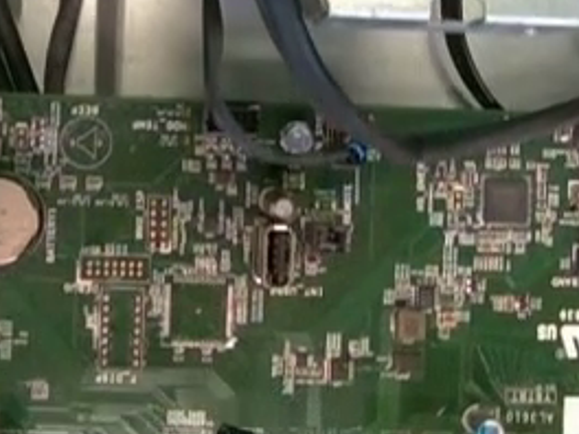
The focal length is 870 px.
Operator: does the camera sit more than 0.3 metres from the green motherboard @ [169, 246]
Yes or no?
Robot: No.
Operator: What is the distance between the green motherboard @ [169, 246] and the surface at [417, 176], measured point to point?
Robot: About 0.063 metres apart.
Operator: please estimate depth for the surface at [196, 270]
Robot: It's 0.212 metres away.
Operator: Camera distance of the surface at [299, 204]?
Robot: The depth is 0.215 metres.
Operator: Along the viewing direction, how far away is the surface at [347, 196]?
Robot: About 0.218 metres.
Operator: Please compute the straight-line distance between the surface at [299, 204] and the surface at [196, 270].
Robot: 0.030 metres or so.
